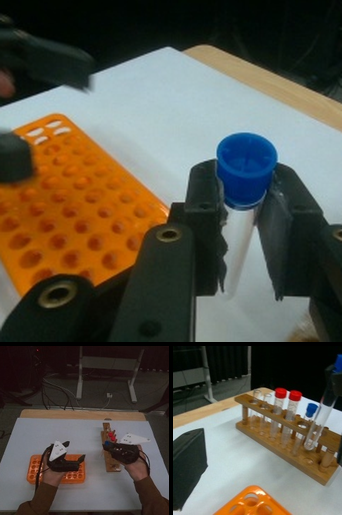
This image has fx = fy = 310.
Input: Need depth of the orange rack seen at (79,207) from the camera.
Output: 28.5cm
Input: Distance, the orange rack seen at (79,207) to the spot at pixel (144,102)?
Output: 25.2cm
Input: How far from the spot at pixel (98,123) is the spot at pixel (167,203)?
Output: 18.6cm
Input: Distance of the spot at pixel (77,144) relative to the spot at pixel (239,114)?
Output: 22.9cm
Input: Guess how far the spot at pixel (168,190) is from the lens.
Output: 35.2cm
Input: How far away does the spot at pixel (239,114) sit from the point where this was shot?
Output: 44.4cm
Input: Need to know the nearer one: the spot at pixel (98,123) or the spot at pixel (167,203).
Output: the spot at pixel (167,203)
